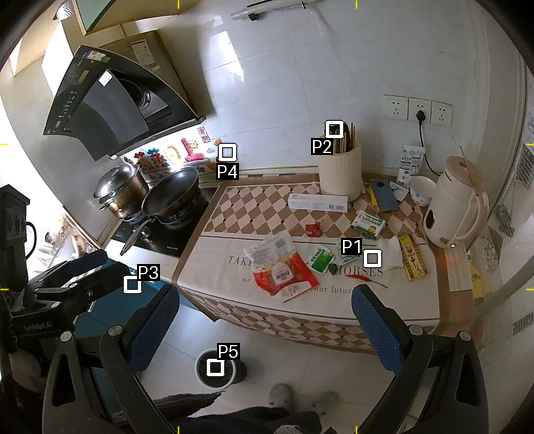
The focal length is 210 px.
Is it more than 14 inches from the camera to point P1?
yes
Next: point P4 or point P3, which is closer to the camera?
point P4
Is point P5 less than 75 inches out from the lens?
yes
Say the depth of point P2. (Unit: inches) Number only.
20
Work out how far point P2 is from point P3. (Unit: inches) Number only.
58
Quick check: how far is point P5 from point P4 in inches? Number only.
48
